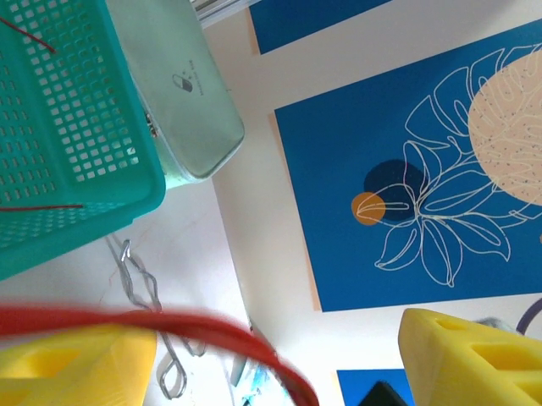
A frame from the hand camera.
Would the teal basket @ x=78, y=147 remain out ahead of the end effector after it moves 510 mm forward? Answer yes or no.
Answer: no
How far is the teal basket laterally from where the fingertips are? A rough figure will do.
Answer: 210 mm left
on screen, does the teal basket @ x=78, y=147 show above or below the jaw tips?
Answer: above
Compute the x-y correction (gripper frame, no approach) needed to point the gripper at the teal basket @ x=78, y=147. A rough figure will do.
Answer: 210 mm left and 28 mm down
